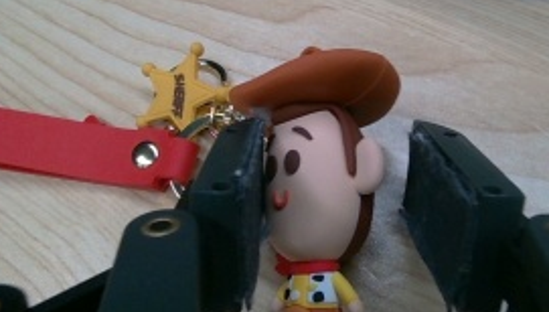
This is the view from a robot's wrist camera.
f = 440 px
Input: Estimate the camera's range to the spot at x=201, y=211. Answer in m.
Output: Roughly 0.072 m.
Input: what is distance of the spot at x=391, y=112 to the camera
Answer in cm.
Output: Depth: 12.1 cm.
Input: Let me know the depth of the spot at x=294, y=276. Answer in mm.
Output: Looks like 83 mm.
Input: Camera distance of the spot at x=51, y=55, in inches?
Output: 6.2 in, roughly.
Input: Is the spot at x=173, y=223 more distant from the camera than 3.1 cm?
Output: yes
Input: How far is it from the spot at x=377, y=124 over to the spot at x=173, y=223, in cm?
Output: 6.9 cm
